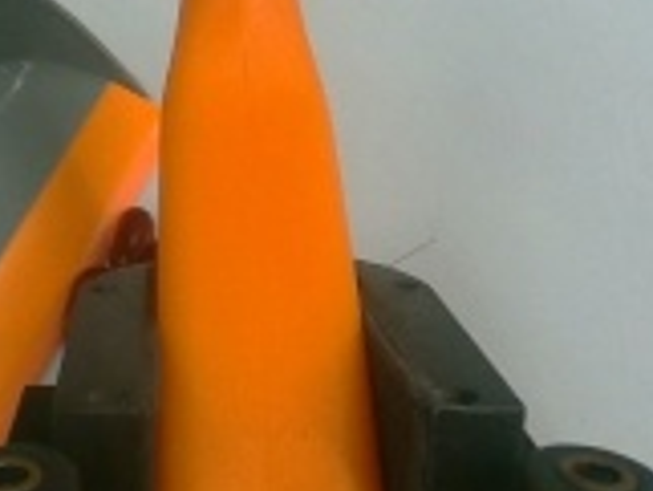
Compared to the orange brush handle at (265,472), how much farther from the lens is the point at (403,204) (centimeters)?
11.3 cm
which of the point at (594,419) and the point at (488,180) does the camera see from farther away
the point at (488,180)
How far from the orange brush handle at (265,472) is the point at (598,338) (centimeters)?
12.0 cm
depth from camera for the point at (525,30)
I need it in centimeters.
23.2 cm
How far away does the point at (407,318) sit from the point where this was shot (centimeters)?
9.4 cm
